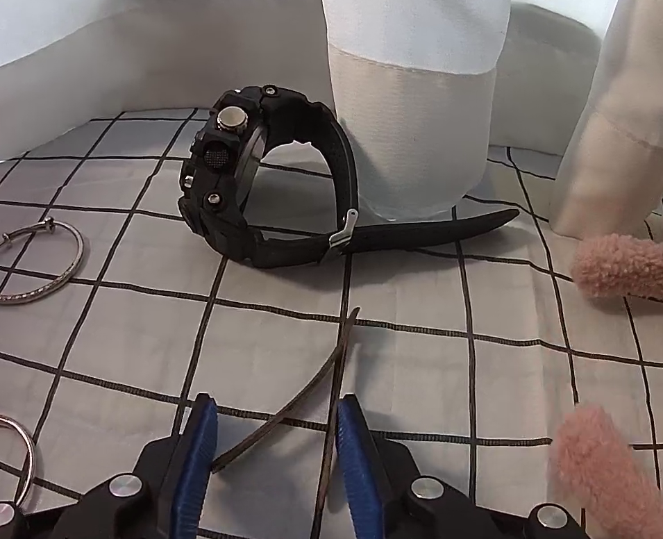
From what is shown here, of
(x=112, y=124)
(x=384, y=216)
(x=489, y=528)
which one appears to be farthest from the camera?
(x=112, y=124)

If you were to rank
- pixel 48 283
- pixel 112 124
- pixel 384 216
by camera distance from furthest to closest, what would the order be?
pixel 112 124 > pixel 384 216 > pixel 48 283

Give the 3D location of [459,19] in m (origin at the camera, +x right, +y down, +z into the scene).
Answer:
(0.046, -0.085, 0.122)

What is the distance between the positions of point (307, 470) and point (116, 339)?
0.08m

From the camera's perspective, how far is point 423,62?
13.2cm

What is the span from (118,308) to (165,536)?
101 mm

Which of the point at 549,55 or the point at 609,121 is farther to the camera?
the point at 549,55

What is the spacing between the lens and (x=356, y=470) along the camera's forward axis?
0.286 feet

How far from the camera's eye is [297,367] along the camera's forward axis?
0.14 metres

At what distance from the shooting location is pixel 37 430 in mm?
108

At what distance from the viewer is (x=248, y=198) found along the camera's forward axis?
18.3 cm

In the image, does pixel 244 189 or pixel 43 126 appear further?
pixel 43 126

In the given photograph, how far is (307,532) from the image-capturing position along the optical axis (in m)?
0.10

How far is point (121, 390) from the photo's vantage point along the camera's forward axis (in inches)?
4.83

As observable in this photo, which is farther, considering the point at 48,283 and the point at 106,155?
the point at 106,155

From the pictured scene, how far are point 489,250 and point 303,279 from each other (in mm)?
83

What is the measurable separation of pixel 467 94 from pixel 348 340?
100 millimetres

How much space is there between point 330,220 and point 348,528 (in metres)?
0.12

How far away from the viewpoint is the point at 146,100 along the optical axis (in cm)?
22.3

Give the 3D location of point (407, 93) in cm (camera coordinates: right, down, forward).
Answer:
(2.8, -6.2, 14.2)

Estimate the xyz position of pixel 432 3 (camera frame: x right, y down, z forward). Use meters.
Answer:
(0.035, -0.087, 0.118)

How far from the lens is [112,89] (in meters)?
0.21
